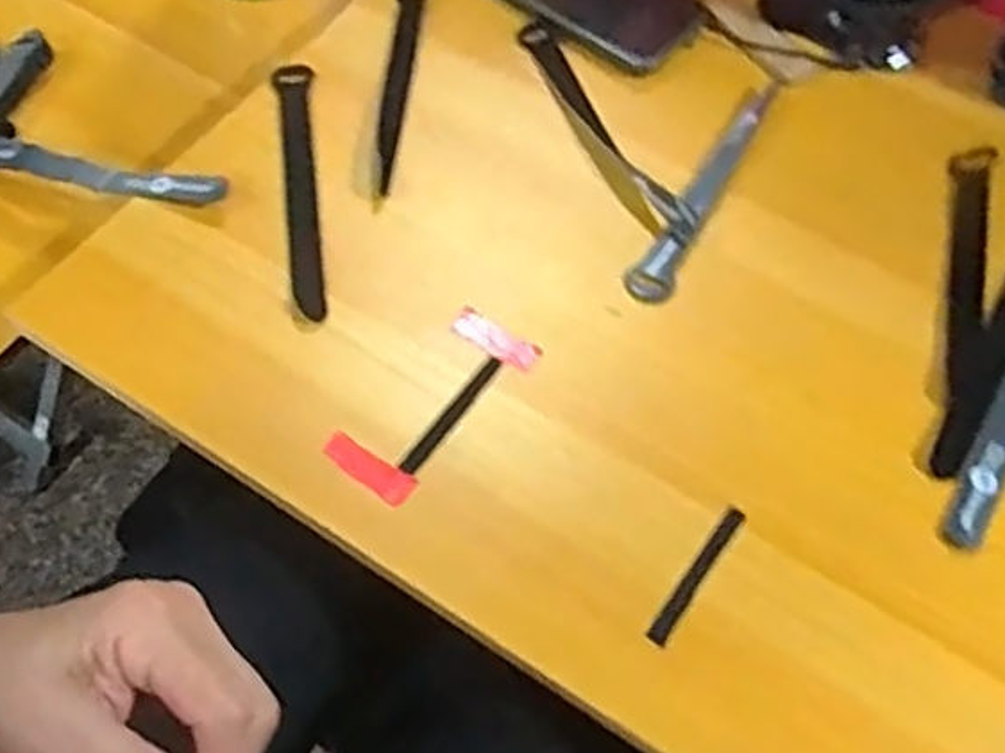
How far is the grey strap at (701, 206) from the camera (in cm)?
60.7
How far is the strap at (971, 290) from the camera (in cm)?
58.4
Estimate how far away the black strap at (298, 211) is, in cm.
59.2
